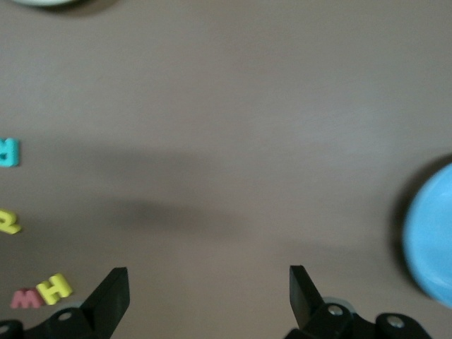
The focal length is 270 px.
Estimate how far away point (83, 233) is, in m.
0.348
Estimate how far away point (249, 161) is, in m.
0.338
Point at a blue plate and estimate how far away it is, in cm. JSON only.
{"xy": [427, 231], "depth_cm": 33.3}
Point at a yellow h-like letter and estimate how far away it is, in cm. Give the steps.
Pixel: (55, 291)
Edges: (42, 296), (66, 282)
Span in pixels = sqrt((66 - 42)**2 + (296 - 282)**2) = 28 px
Actual span ~ 3.5 cm
Depth = focal length * actual span / span in pixels = 270 * 3.5 / 28 = 33.8 cm
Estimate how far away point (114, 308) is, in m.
0.130
